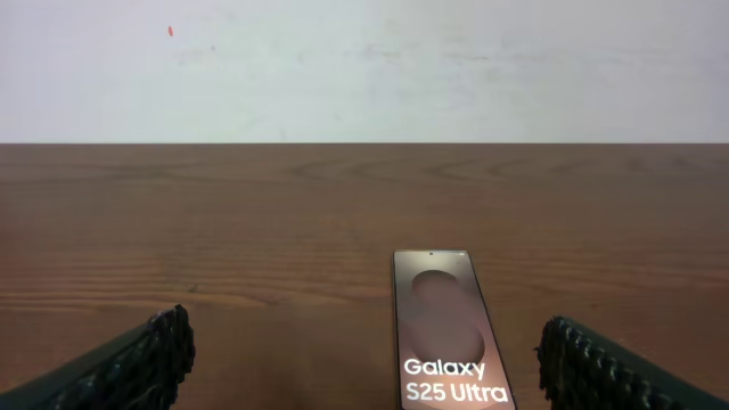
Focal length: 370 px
For this photo, is point x=72, y=205 or point x=148, y=83 closer to the camera?
a) point x=72, y=205 b) point x=148, y=83
=> a
Assess if point x=254, y=309 is at a larger distance from the camera than point x=182, y=236.
a) No b) Yes
=> a
Can you tell how far point x=407, y=355 is from the camera?
a) 44 cm b) 27 cm
=> b
